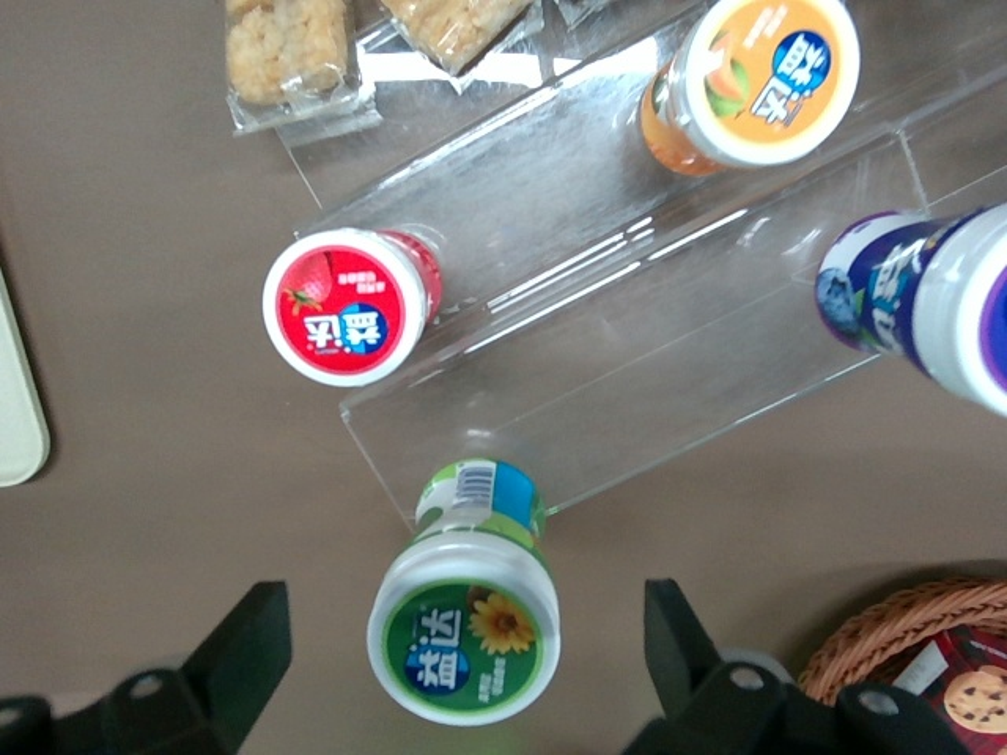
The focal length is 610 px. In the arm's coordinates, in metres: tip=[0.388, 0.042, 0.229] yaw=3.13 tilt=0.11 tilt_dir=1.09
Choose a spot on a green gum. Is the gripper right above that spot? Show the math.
Green gum: at (466, 626)
Spot straight below the gripper: (477, 561)
Gap right in the image ≈ -0.003 m
Gap up in the image ≈ -0.017 m
Image right, in the arm's axes = (cos(yaw), sin(yaw)) = (cos(3.13), sin(3.13)) = (-1.000, 0.012)
Image up, in the arm's axes = (-sin(yaw), cos(yaw)) = (-0.012, -1.000)
Move = gap right × image right + gap up × image up = -0.003 × (-1.000, 0.012) + (-0.017) × (-0.012, -1.000) = (0.003, 0.017) m
Target = tip + move = (0.388, 0.042) + (0.003, 0.017) = (0.391, 0.059) m
Length of the move = √(0.003² + 0.017²) = 0.017 m
Lined up (within 0.02 m)? 0.017 < 0.02, so yes
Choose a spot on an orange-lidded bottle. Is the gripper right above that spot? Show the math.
Orange-lidded bottle: at (763, 79)
Spot straight below the gripper: (477, 561)
Gap right in the image ≈ 0.088 m
Gap up in the image ≈ 0.134 m
Image right, in the arm's axes = (cos(yaw), sin(yaw)) = (cos(3.13), sin(3.13)) = (-1.000, 0.012)
Image up, in the arm's axes = (-sin(yaw), cos(yaw)) = (-0.012, -1.000)
Move = gap right × image right + gap up × image up = 0.088 × (-1.000, 0.012) + 0.134 × (-0.012, -1.000) = (-0.090, -0.133) m
Target = tip + move = (0.388, 0.042) + (-0.090, -0.133) = (0.298, -0.091) m
Length of the move = √((-0.090)² + (-0.133)²) = 0.161 m
Lined up (within 0.02 m)? 0.161 ≥ 0.02, so no
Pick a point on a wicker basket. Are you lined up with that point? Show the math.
Wicker basket: at (914, 647)
Spot straight below the gripper: (477, 561)
Gap right in the image ≈ 0.249 m
Gap up in the image ≈ -0.166 m
Image right, in the arm's axes = (cos(yaw), sin(yaw)) = (cos(3.13), sin(3.13)) = (-1.000, 0.012)
Image up, in the arm's axes = (-sin(yaw), cos(yaw)) = (-0.012, -1.000)
Move = gap right × image right + gap up × image up = 0.249 × (-1.000, 0.012) + (-0.166) × (-0.012, -1.000) = (-0.247, 0.169) m
Target = tip + move = (0.388, 0.042) + (-0.247, 0.169) = (0.141, 0.211) m
Length of the move = √((-0.247)² + 0.169²) = 0.299 m
Lined up (within 0.02 m)? 0.299 ≥ 0.02, so no
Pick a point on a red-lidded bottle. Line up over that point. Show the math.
Red-lidded bottle: at (343, 304)
Spot straight below the gripper: (477, 561)
Gap right in the image ≈ -0.050 m
Gap up in the image ≈ 0.066 m
Image right, in the arm's axes = (cos(yaw), sin(yaw)) = (cos(3.13), sin(3.13)) = (-1.000, 0.012)
Image up, in the arm's axes = (-sin(yaw), cos(yaw)) = (-0.012, -1.000)
Move = gap right × image right + gap up × image up = -0.050 × (-1.000, 0.012) + 0.066 × (-0.012, -1.000) = (0.049, -0.067) m
Target = tip + move = (0.388, 0.042) + (0.049, -0.067) = (0.437, -0.025) m
Length of the move = √(0.049² + (-0.067)²) = 0.083 m
Lined up before the move (within 0.02 m)? 0.083 ≥ 0.02, so no
